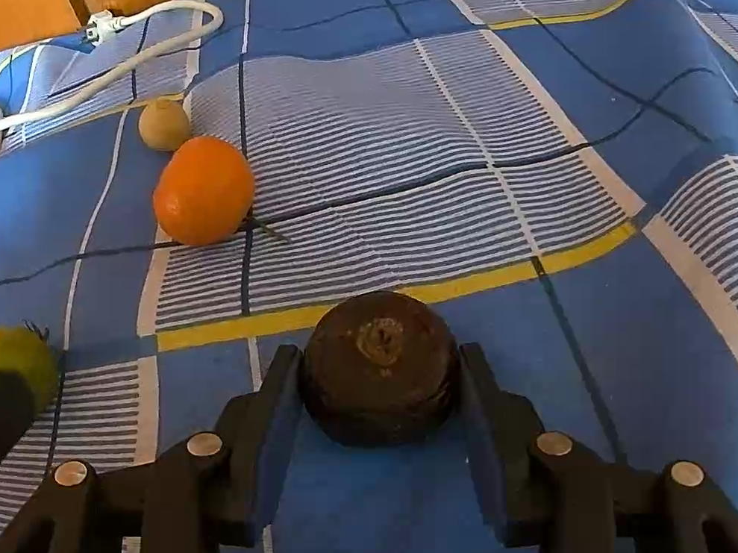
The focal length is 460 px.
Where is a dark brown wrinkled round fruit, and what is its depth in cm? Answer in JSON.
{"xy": [380, 368], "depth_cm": 10.6}
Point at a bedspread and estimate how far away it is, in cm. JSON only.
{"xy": [695, 230], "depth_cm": 12.6}
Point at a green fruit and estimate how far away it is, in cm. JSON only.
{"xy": [7, 348], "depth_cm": 11.2}
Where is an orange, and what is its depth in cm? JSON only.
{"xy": [202, 196], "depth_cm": 14.9}
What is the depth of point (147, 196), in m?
0.187
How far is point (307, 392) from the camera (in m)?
0.109
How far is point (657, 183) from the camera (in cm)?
14.9
